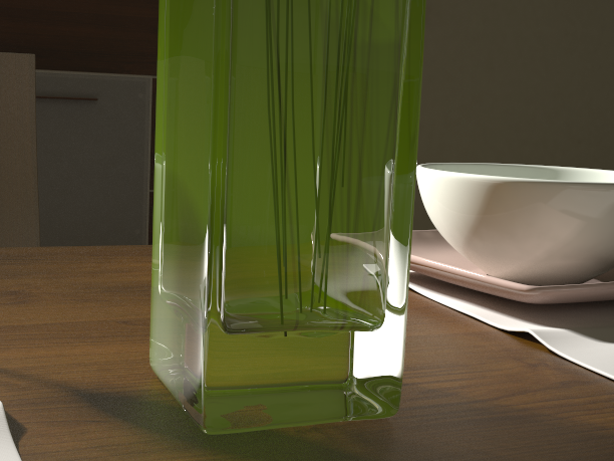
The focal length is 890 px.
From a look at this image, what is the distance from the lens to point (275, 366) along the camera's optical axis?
440mm

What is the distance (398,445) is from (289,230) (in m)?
0.12

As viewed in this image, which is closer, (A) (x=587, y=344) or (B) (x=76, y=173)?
(A) (x=587, y=344)

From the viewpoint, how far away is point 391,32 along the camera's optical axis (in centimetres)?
44

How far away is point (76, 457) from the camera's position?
0.40m

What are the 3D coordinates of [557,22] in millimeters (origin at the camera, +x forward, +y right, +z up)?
(3833, 1060, 883)

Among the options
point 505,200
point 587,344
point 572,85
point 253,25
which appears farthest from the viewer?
point 572,85

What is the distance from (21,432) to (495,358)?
323 millimetres

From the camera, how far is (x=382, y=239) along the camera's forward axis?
0.45 metres

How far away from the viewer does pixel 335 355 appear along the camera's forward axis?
17.8 inches

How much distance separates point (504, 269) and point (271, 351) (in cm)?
41

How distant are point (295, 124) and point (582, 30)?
3.75m

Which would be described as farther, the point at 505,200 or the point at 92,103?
the point at 92,103

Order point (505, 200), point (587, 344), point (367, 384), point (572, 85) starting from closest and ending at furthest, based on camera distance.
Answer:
point (367, 384)
point (587, 344)
point (505, 200)
point (572, 85)

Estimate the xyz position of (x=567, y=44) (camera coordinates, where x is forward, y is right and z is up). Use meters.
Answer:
(3.87, 1.11, 0.80)

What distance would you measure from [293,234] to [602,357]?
0.28 meters

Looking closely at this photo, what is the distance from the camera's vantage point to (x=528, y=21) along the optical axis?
3.77 m

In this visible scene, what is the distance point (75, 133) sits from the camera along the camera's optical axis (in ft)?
8.87

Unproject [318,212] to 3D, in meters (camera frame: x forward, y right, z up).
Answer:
(0.44, 0.01, 0.01)

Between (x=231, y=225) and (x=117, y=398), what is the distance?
132 mm

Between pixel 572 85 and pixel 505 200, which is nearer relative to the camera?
pixel 505 200

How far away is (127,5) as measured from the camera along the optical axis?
3.05 metres

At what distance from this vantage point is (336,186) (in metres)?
0.44
